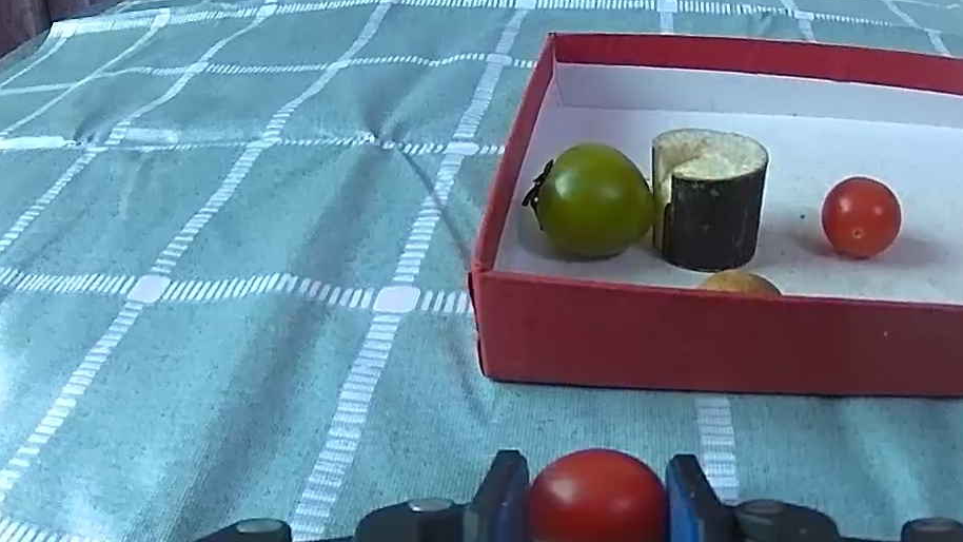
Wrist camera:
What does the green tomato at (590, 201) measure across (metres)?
approximately 0.035 m

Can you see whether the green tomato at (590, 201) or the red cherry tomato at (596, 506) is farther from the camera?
the green tomato

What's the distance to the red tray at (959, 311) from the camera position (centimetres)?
approximately 17.7 cm

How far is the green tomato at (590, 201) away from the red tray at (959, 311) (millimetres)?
approximately 112 mm

